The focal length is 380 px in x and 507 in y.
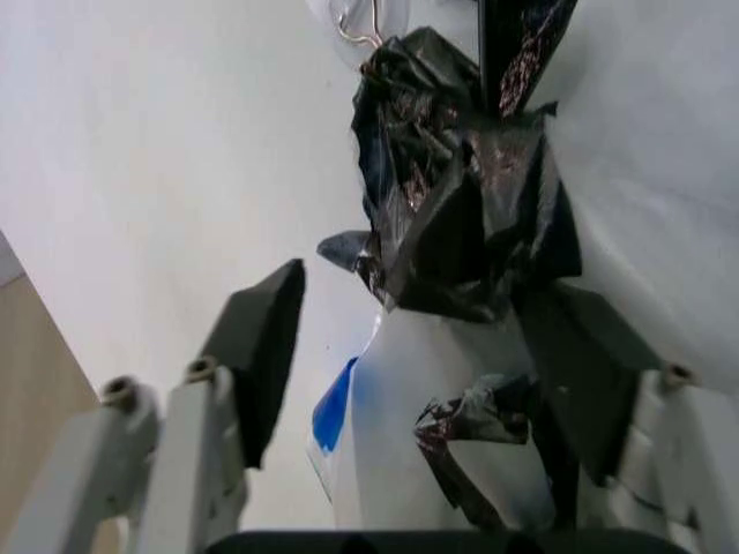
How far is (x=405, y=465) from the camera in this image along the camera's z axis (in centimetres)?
19.4

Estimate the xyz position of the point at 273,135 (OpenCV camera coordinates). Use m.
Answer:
(-0.053, -0.060, 0.211)

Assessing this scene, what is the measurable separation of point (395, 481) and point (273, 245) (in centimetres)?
13.1

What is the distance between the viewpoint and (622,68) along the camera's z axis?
118 millimetres

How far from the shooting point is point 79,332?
24.00 inches

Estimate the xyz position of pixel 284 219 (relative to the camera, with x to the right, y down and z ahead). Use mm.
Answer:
(-50, -26, 229)

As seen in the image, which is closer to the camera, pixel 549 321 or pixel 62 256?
pixel 549 321

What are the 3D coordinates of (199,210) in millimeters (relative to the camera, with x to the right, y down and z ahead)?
(-126, -38, 280)

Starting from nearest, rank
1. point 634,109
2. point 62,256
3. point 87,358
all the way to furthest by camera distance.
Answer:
point 634,109 < point 62,256 < point 87,358

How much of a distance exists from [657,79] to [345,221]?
5.29 inches

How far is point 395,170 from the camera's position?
0.455 feet

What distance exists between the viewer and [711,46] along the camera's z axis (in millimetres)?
106

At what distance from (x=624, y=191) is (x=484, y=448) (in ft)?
0.289

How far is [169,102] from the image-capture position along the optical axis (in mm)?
258

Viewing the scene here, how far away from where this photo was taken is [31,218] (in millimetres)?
551

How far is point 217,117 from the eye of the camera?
0.234m

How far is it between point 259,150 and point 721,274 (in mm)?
208

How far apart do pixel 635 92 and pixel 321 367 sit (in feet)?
0.657

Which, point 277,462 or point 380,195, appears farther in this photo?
point 277,462

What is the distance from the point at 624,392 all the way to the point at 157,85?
296mm

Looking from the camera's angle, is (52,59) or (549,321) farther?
(52,59)

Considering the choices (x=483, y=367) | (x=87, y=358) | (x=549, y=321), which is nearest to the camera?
(x=549, y=321)

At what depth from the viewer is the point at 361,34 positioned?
0.519 ft
